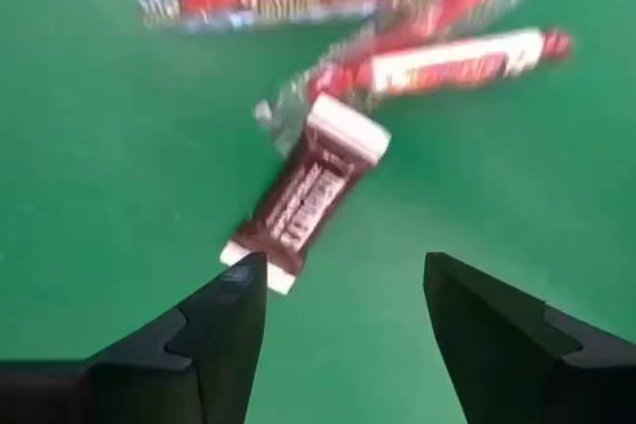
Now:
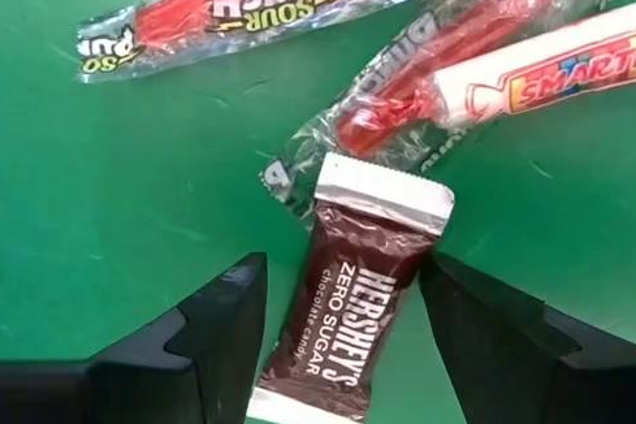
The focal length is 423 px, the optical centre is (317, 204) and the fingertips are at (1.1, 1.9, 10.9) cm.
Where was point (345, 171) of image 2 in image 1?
[329, 108]
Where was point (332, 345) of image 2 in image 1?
[292, 217]
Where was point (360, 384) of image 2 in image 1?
[301, 251]
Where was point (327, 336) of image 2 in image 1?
[291, 210]
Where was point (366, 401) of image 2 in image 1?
[301, 263]
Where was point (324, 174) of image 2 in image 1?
[317, 109]
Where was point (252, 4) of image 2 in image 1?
out of view
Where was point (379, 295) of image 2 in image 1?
[331, 189]
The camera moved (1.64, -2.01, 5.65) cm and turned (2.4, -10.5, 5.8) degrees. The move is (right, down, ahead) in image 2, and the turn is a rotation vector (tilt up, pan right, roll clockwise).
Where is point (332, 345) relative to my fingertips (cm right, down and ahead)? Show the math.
Match in image 1: (292, 217)
Lens distortion: small
Corrected for the turn = (292, 217) rotated by (-2.4, 10.5, -5.8) degrees = (372, 233)
Parallax in y = 233 - 345 = -112 px
Pixels from centre = 233 - 204 = 29 px
Depth = (focal length × move down - pixels from centre × move ahead) / parallax = (423 × (-2.01) - 29 × 5.65) / (-112) = (-850.23 - 163.85) / (-112) = -1014.08 / (-112) = 9.1 cm
Right of the camera = (x - centre x) × depth / focal length = (332 - 317) × 9.1 / 423 = 0.3 cm
Down from the camera = (y - centre y) × depth / focal length = (345 - 204) × 9.1 / 423 = 3.0 cm
From the fingertips = (right, down, depth) - fingertips = (0.3, 3.0, 9.1) - (1.1, 1.9, 10.9) = (-0.8, 1.1, -1.8) cm
If I closed now, would that point be between the fingertips? yes
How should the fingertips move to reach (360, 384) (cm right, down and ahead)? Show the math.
Match in image 1: (301, 251)
Lens distortion: small
Corrected for the turn = (301, 251) rotated by (-2.4, 10.5, -5.8) degrees = (385, 267)
Parallax in y = 267 - 384 = -117 px
Pixels from centre = 267 - 204 = 63 px
Depth = (focal length × move down - pixels from centre × move ahead) / parallax = (423 × (-2.01) - 63 × 5.65) / (-117) = (-850.23 - 355.95) / (-117) = -1206.18 / (-117) = 10.3 cm
Right of the camera = (x - centre x) × depth / focal length = (360 - 317) × 10.3 / 423 = 1.0 cm
Down from the camera = (y - centre y) × depth / focal length = (384 - 204) × 10.3 / 423 = 4.4 cm
From the fingertips = (right, down, depth) - fingertips = (1.0, 4.4, 10.3) - (1.1, 1.9, 10.9) = (-0.1, 2.5, -0.6) cm
If I closed now, would that point be between the fingertips? no
